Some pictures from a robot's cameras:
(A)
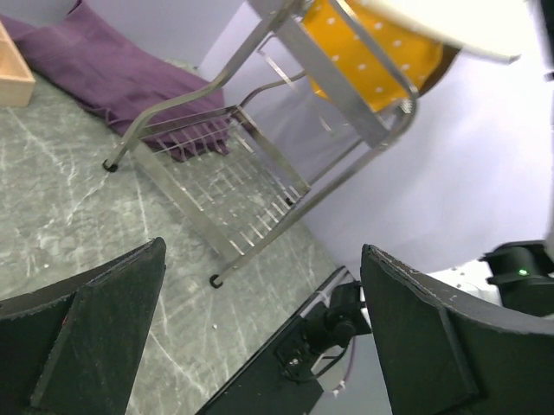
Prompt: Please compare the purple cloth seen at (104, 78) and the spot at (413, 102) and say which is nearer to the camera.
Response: spot at (413, 102)

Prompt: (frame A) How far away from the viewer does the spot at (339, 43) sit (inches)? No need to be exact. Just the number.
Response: 19

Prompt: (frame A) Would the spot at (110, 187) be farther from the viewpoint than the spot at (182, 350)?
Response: Yes.

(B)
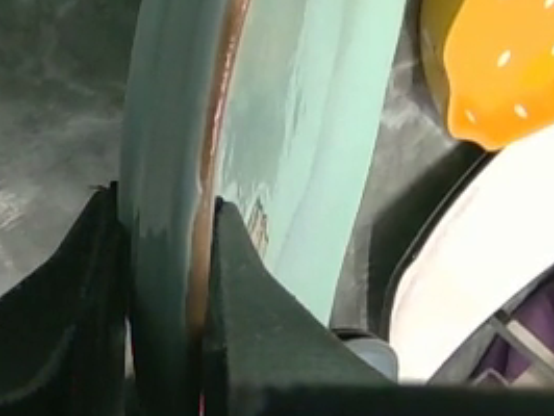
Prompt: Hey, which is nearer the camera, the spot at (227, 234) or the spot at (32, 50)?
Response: spot at (227, 234)

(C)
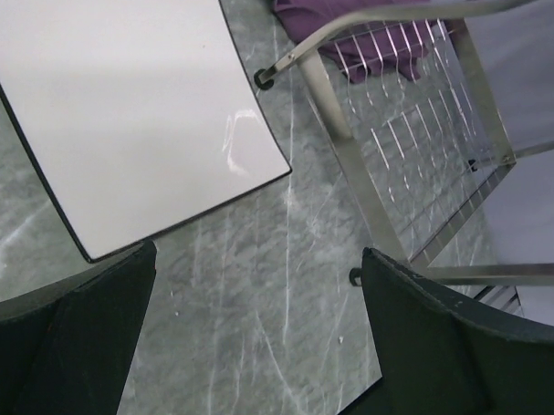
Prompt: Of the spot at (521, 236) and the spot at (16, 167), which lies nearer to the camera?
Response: spot at (16, 167)

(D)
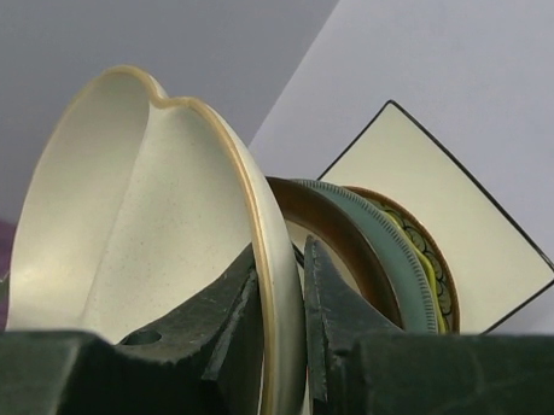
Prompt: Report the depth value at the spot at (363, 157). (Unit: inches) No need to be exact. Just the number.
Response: 18

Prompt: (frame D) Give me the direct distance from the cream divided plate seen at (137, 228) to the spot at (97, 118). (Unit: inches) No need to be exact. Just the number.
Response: 3

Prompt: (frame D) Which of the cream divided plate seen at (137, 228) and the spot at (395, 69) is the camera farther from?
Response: spot at (395, 69)

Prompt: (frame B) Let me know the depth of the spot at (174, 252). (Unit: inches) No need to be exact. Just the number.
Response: 4

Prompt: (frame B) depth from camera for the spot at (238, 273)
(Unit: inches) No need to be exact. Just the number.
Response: 4

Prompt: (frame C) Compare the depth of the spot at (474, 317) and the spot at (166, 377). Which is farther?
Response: spot at (166, 377)

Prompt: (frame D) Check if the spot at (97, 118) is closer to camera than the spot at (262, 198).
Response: No.

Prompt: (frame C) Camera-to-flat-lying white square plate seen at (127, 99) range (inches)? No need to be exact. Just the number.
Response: 12

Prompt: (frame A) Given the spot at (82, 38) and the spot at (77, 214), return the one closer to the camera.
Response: spot at (77, 214)

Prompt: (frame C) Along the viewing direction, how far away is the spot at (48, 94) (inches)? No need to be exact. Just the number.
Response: 11

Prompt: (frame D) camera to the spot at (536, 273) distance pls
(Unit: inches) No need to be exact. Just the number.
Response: 15

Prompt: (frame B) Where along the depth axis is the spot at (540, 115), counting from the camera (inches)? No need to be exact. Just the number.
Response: 15

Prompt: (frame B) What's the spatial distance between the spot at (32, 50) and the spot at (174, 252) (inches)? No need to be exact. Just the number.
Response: 4

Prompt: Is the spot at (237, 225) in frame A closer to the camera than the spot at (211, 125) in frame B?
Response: No.

